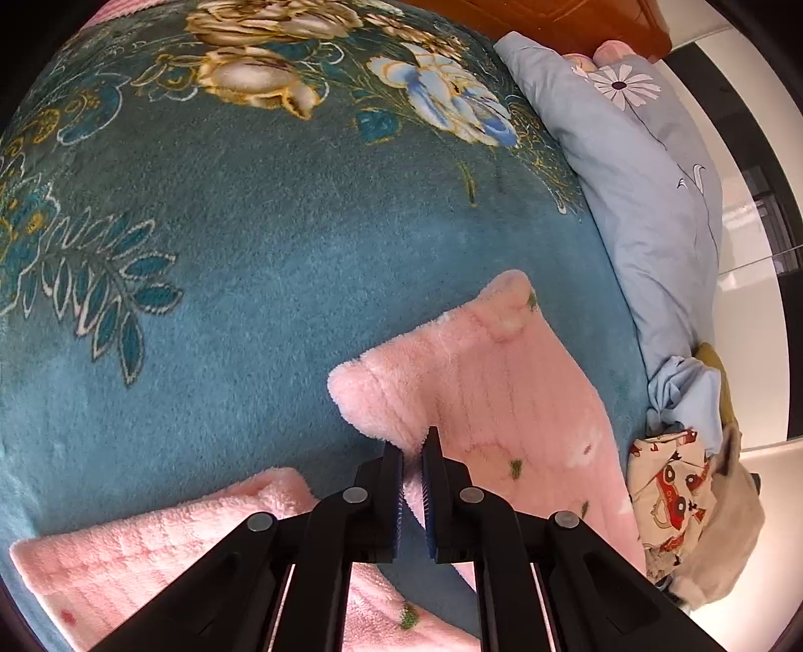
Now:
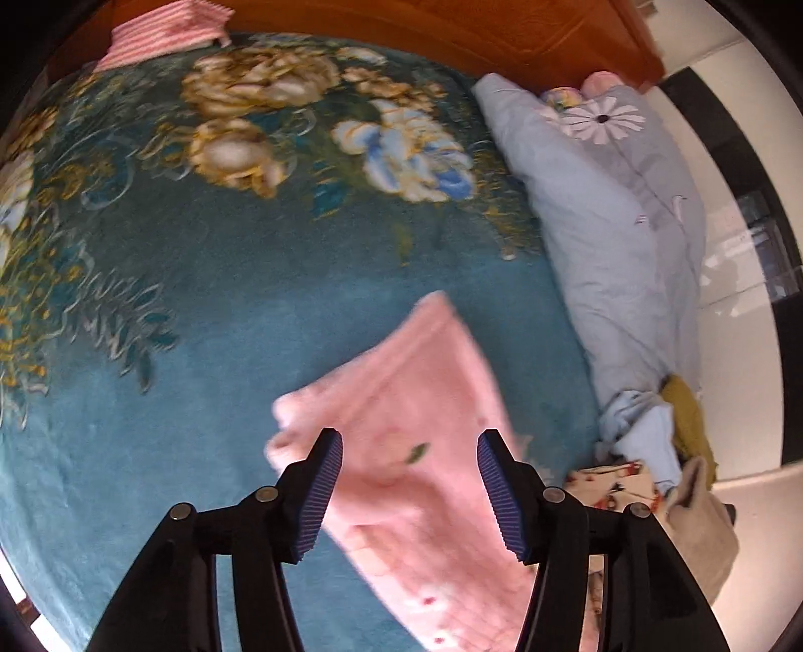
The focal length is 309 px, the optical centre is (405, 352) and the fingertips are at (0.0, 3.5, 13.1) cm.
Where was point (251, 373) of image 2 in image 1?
[301, 339]
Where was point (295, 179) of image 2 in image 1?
[333, 104]
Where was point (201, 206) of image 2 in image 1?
[215, 124]
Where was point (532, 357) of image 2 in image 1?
[596, 318]
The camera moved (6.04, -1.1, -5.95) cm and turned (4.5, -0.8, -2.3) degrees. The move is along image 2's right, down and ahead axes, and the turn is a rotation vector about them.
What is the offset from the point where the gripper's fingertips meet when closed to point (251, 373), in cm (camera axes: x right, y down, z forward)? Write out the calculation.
Match in image 1: (301, 339)
Lens distortion: too large to triangulate
Estimated depth ≈ 19.0 cm
Right of the camera ≈ -10.4 cm
Down from the camera ≈ 1.4 cm
Offset = (right, down, depth) - fingertips = (-10.4, 1.4, 19.0) - (0.0, 3.5, 13.1) = (-10.4, -2.1, 5.9) cm
Between the fingers? no
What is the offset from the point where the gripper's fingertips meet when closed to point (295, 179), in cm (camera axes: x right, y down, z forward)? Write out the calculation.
Match in image 1: (333, 104)
Lens distortion: too large to triangulate
Estimated depth ≈ 24.3 cm
Right of the camera ≈ -10.3 cm
Down from the camera ≈ -16.2 cm
Offset = (right, down, depth) - fingertips = (-10.3, -16.2, 24.3) - (0.0, 3.5, 13.1) = (-10.3, -19.7, 11.2) cm
Between the fingers? no
